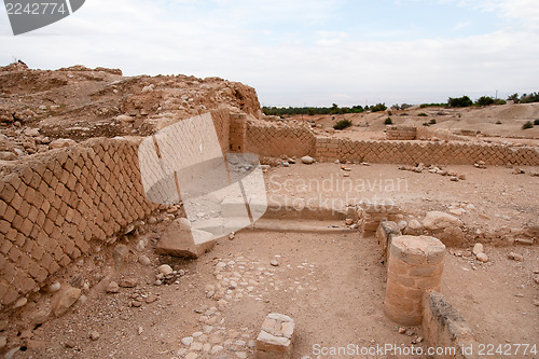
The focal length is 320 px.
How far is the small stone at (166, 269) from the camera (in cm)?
399.2
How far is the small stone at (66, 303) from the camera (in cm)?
299.0
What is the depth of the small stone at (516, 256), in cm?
428.1
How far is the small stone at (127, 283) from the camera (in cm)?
361.9
